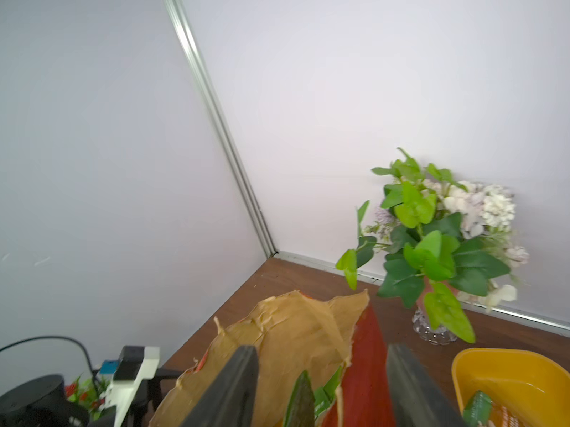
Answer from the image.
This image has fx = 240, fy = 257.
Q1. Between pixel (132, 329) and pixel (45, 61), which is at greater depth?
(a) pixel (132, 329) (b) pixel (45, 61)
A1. (a)

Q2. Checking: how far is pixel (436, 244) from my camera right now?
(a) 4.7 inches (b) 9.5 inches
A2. (b)

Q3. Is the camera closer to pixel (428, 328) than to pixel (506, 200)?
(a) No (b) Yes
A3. (a)

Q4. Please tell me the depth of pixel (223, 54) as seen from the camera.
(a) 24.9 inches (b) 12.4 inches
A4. (a)

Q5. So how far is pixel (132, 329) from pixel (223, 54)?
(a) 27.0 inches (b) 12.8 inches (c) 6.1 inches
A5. (a)

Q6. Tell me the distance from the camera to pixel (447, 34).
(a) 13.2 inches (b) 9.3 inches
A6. (a)

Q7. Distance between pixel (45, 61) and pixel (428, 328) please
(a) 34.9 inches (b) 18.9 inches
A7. (a)

